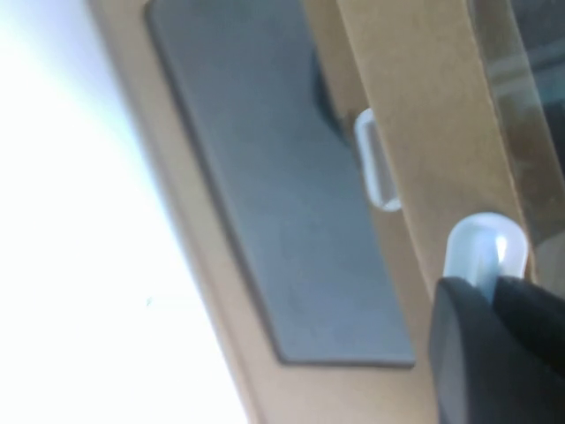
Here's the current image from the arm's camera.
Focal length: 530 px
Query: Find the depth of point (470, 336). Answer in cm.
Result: Point (470, 336) sits about 9.0 cm away.
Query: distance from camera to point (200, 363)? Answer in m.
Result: The depth is 0.283 m.
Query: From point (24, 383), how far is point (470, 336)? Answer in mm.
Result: Around 182 mm.
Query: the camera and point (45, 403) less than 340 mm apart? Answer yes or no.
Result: Yes
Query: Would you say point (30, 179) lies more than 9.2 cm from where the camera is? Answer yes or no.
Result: Yes
